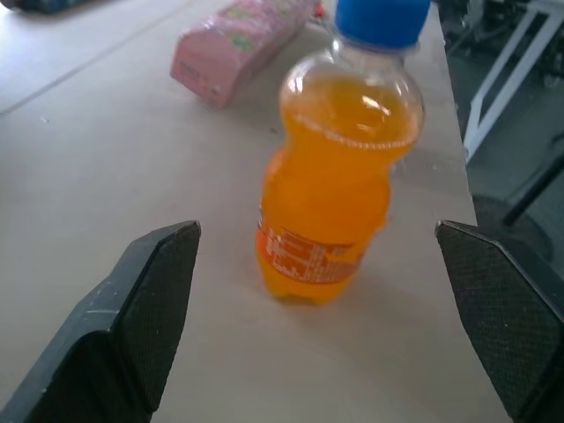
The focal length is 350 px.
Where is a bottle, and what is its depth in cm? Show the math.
Position in the image: (339, 176)
Endpoints: (286, 137), (400, 157)
Size in pixels = √((400 - 286)² + (157 - 137)²) = 116 px
Physical size ≈ 4.2 cm
Depth = focal length · physical size / size in pixels = 350 · 4.2 / 116 = 12.7 cm
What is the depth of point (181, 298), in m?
0.086
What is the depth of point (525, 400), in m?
0.065
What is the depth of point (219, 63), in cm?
29.3
